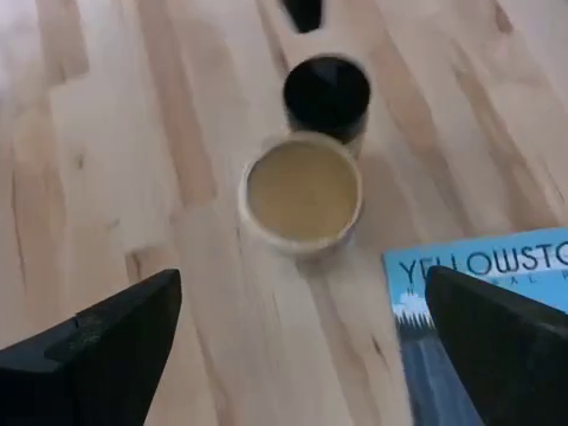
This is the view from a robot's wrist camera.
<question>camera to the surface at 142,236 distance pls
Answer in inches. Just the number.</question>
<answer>11.8</answer>
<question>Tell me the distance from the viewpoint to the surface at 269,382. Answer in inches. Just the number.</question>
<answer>10.3</answer>
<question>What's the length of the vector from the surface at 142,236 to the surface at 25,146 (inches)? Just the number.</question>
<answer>6.0</answer>
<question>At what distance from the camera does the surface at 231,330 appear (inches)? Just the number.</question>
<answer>10.8</answer>
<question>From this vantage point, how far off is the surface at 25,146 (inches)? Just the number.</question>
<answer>13.2</answer>
